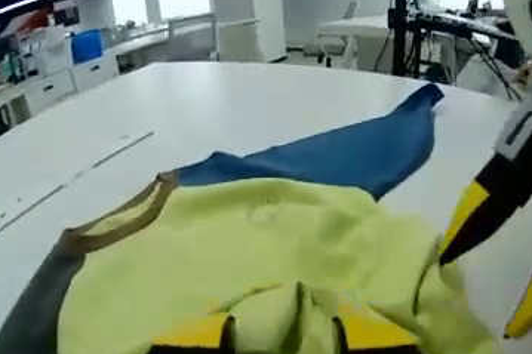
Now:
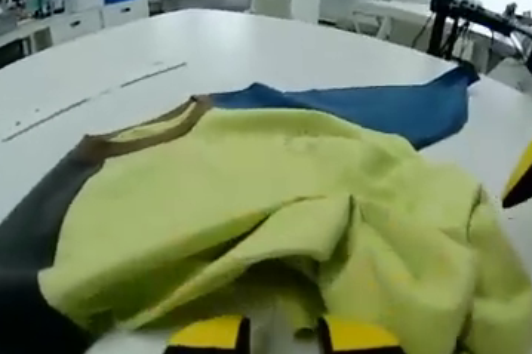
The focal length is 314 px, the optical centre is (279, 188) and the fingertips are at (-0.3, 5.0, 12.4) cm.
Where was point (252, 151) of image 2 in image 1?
[217, 230]
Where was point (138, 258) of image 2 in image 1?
out of view
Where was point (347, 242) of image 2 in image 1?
[298, 330]
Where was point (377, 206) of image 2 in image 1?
[327, 290]
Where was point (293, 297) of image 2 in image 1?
out of view
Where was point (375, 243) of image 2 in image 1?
[325, 329]
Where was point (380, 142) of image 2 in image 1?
[338, 202]
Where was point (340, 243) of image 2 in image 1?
[290, 334]
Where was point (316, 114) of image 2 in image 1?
[275, 182]
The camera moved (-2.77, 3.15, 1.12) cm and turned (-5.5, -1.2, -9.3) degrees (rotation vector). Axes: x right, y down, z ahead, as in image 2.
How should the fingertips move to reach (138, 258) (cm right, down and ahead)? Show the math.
Match in image 1: out of view, so can't triangulate
Depth ≈ 13.2 cm
Right of the camera ≈ -6.5 cm
Down from the camera ≈ 3.3 cm
From the fingertips = (right, down, depth) - fingertips = (-6.5, 3.3, 13.2) - (-0.3, 5.0, 12.4) = (-6.2, -1.7, 0.8) cm
Between the fingers? no
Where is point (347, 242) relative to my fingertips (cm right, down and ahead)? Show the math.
Match in image 1: (298, 330)
Lens distortion: large, but it has little effect on this depth
With the camera's turn undone = (298, 330) rotated by (5.5, 1.2, 9.3) degrees = (284, 297)
Disparity in x = 284 - 347 = -63 px
Pixels from centre = 284 - 279 = 5 px
Depth = (focal length × move right - pixels from centre × move ahead) / disparity = (314 × (-2.77) - 5 × 1.12) / (-63) = (-869.78 - 5.6) / (-63) = -875.38 / (-63) = 13.9 cm
Right of the camera = (x - centre x) × depth / focal length = (347 - 279) × 13.9 / 314 = 3.0 cm
Down from the camera = (y - centre y) × depth / focal length = (242 - 188) × 13.9 / 314 = 2.4 cm
From the fingertips = (right, down, depth) - fingertips = (3.0, 2.4, 13.9) - (-0.3, 5.0, 12.4) = (3.3, -2.6, 1.5) cm
Between the fingers? no
